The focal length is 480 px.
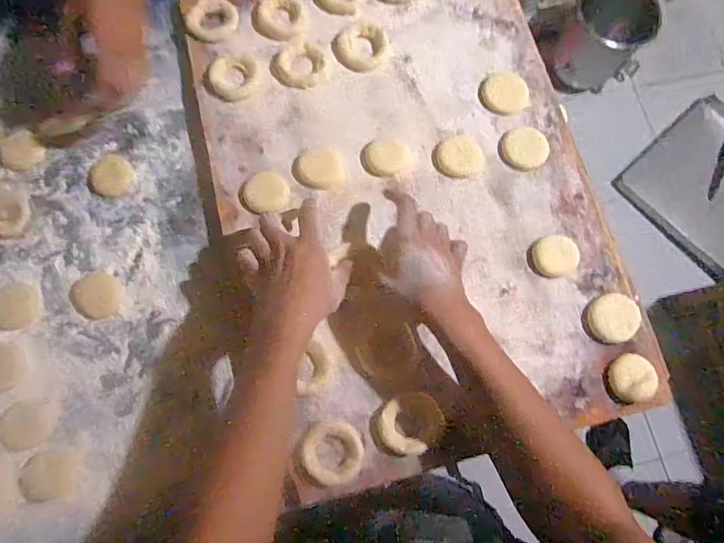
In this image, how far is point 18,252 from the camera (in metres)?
0.525

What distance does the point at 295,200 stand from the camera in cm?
54.3

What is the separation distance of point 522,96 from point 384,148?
0.603 feet

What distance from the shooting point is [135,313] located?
1.718ft

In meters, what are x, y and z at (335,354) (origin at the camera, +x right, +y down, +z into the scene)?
(-0.028, 0.087, 0.502)

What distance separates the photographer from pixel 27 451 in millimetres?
478

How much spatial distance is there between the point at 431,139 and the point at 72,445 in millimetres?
515

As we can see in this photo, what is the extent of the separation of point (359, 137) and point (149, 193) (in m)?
0.255

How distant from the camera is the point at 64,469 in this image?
48.1cm

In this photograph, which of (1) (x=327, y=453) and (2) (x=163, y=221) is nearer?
(1) (x=327, y=453)

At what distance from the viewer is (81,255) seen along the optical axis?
1.756 feet

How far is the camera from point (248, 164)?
55.3 cm

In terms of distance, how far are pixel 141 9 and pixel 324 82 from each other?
0.779 ft

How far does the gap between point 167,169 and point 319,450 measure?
0.366 meters

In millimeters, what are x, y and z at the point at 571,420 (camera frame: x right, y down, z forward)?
(219, 155, 501)

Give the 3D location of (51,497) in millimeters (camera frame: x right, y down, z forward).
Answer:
(-307, 224, 473)

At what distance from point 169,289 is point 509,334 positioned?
1.242ft

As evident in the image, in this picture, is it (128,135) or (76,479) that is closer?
(76,479)

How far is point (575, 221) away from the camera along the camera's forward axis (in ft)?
1.821

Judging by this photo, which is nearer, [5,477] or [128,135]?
[5,477]

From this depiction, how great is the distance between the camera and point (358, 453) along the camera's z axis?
1.569 feet
